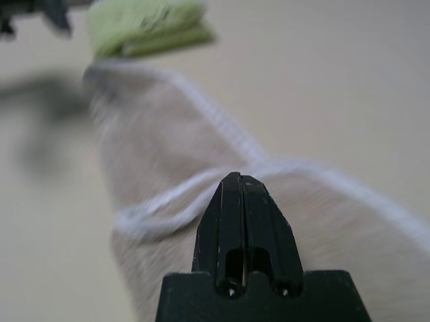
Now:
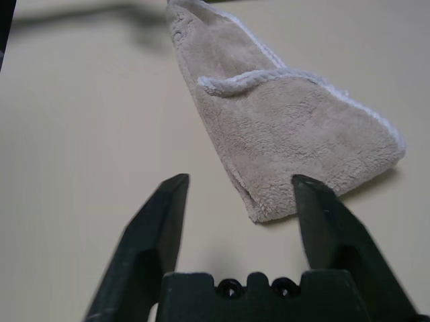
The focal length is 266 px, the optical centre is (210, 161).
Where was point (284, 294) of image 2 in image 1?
on the gripper
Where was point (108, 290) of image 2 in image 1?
on the gripper
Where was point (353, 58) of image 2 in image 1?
[333, 113]
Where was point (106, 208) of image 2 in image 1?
out of view
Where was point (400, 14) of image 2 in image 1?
[367, 45]
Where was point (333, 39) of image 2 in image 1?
[303, 90]
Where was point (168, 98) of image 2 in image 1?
[78, 239]
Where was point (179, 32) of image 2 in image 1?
[99, 115]
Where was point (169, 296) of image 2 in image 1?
on the gripper
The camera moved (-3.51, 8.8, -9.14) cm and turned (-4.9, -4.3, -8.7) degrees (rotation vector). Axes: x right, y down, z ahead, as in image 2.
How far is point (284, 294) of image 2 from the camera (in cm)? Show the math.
Same point in image 1: it moves with the camera, so can't triangulate
Depth by eye ≈ 6.3 cm
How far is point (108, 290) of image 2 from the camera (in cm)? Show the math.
Same point in image 1: it moves with the camera, so can't triangulate
Depth by eye ≈ 6.2 cm
